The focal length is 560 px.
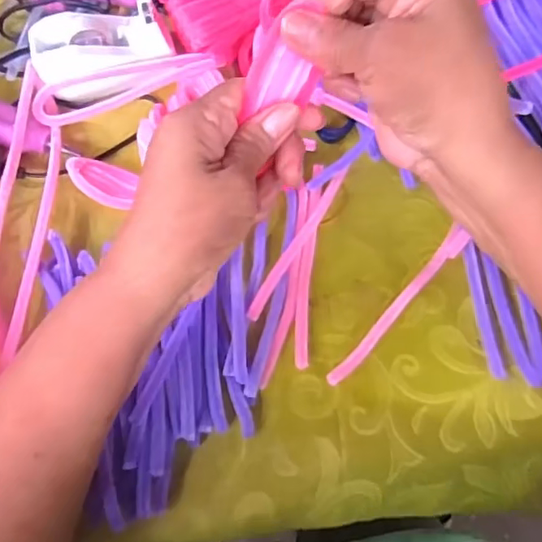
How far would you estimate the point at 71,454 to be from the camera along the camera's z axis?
24.5 cm

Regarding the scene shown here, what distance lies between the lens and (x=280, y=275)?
344 mm

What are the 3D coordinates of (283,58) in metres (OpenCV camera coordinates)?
(0.005, -0.103, 0.266)

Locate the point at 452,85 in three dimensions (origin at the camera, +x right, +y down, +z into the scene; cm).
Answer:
(7.3, -7.5, 22.5)

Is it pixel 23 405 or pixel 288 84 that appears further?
pixel 288 84

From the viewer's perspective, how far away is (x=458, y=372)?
0.317 metres

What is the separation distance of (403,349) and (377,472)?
0.069 metres

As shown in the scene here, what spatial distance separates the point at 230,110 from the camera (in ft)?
0.874

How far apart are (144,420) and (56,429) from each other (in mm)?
72

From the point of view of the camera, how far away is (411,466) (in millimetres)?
303

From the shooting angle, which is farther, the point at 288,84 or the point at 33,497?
the point at 288,84

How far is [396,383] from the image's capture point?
31.6cm

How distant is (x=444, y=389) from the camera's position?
12.33 inches

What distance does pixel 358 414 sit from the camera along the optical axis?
12.20 inches

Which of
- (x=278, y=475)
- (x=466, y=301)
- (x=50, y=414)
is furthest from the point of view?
(x=466, y=301)

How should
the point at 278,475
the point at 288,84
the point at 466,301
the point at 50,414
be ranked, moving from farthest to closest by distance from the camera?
the point at 466,301 → the point at 278,475 → the point at 288,84 → the point at 50,414

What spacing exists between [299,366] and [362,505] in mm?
80

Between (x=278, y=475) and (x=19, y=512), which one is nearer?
(x=19, y=512)

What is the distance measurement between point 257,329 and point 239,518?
0.102m

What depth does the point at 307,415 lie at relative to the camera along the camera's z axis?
12.29 inches

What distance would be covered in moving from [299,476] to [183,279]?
12.7 cm

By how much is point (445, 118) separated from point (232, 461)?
205mm

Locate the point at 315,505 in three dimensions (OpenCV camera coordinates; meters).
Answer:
(0.023, 0.124, 0.299)
